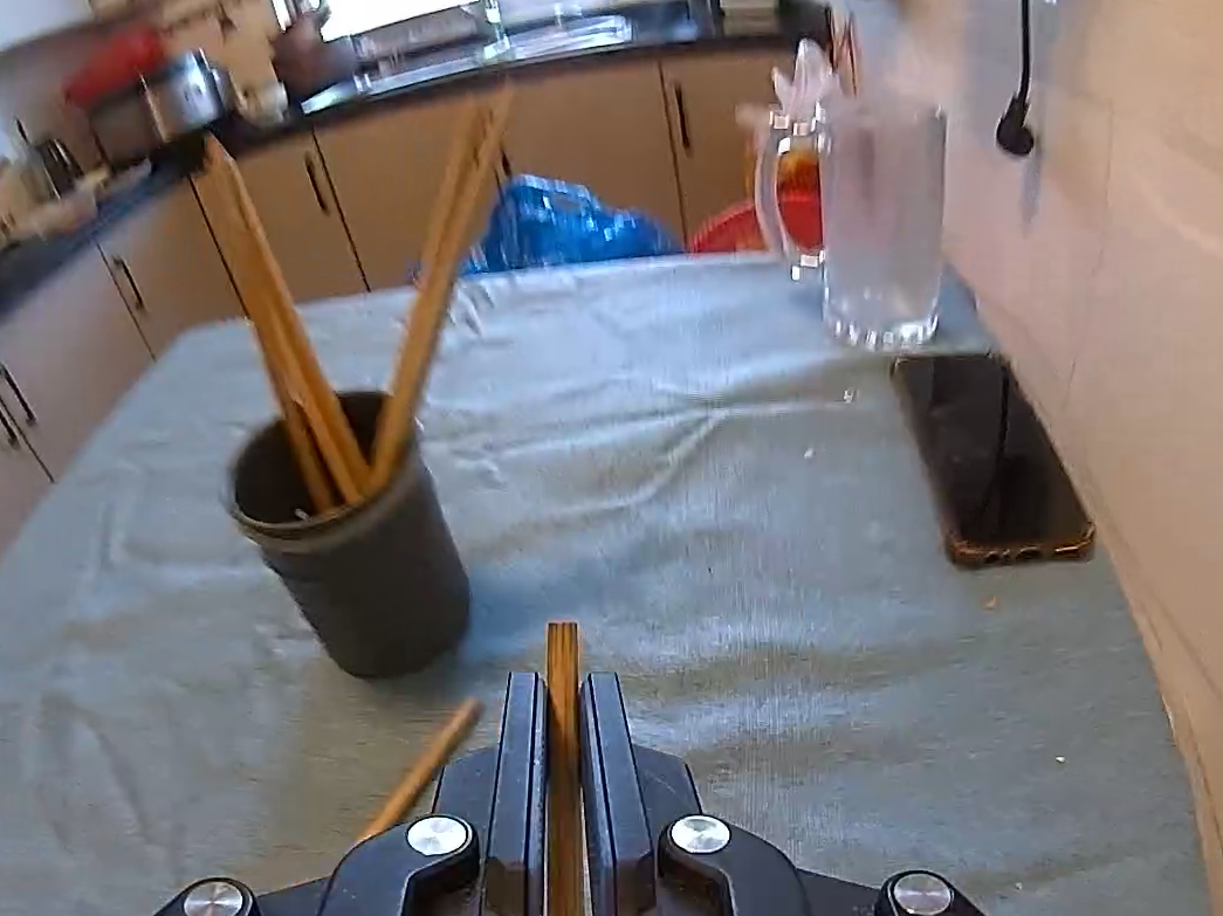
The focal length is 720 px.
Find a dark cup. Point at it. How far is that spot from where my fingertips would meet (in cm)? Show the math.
Where the fingertips would meet: pixel (556, 703), depth ~ 12.9 cm
Dark cup: pixel (377, 577), depth ~ 26.4 cm
Forward = object depth - fingertip depth = 26.4 - 12.9 = 13.5 cm
Right of the fingertips ~ -6.6 cm
Down from the fingertips ~ -1.0 cm
Straight-line distance = sqrt(forward**2 + right**2 + down**2) = sqrt(13.5**2 + (-6.6)**2 + (-1.0)**2) = 15.1 cm
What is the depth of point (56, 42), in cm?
128.5
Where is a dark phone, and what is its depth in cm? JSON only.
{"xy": [1008, 503], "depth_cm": 29.5}
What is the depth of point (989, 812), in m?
0.205
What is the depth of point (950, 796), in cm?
21.4
